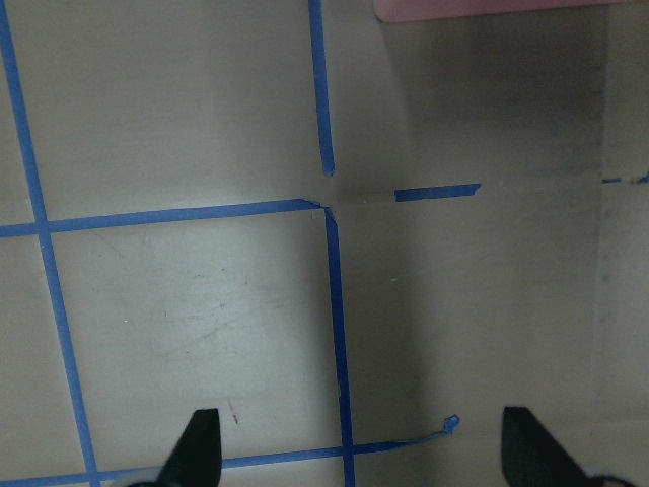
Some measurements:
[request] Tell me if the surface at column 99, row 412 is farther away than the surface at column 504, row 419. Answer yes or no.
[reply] Yes.
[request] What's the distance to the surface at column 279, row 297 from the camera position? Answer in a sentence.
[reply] Relative to the camera, the surface at column 279, row 297 sits at a depth of 42.0 cm.
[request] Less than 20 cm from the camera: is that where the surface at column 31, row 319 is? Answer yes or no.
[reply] No.
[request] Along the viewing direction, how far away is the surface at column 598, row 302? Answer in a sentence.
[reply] In this image, the depth of the surface at column 598, row 302 is roughly 43.9 cm.
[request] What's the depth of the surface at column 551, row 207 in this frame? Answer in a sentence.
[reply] In this image, the depth of the surface at column 551, row 207 is roughly 41.8 cm.
